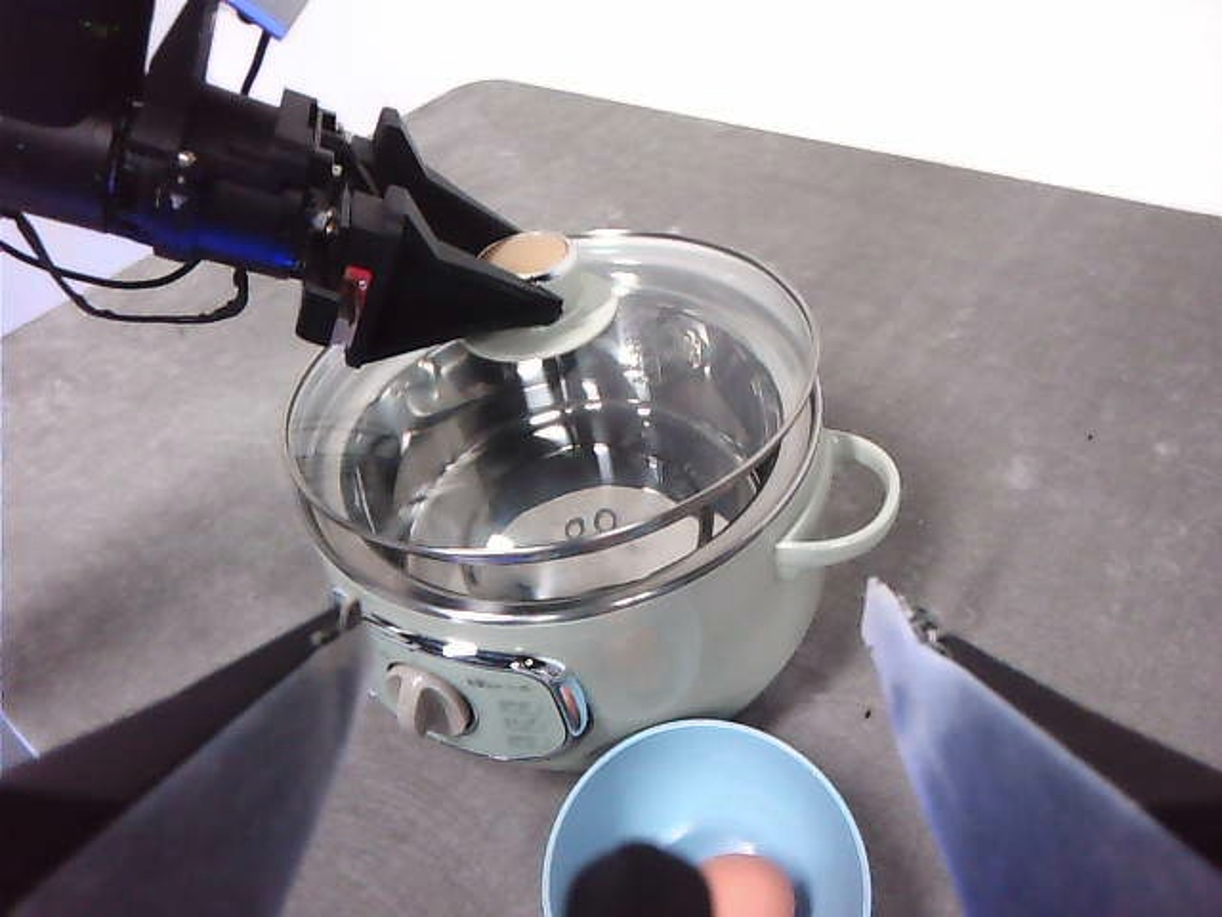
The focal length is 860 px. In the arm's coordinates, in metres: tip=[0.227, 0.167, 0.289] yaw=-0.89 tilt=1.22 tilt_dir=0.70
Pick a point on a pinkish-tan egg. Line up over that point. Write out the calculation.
Pinkish-tan egg: pixel (747, 887)
Going straight down, the gripper lands: below the image
Gap right in the image ≈ 0.033 m
Gap up in the image ≈ 0.062 m
Image right, in the arm's axes = (cos(yaw), sin(yaw)) = (cos(-0.89), sin(-0.89)) = (0.629, -0.777)
Image up, in the arm's axes = (-sin(yaw), cos(yaw)) = (0.777, 0.629)
Move = gap right × image right + gap up × image up = 0.033 × (0.629, -0.777) + 0.062 × (0.777, 0.629) = (0.069, 0.013) m
Goal = tip + move = (0.227, 0.167) + (0.069, 0.013) = (0.296, 0.180) m
Distance to move = √(0.069² + 0.013²) = 0.070 m
Lined up before moving (within 0.02 m)? 0.070 ≥ 0.02, so no
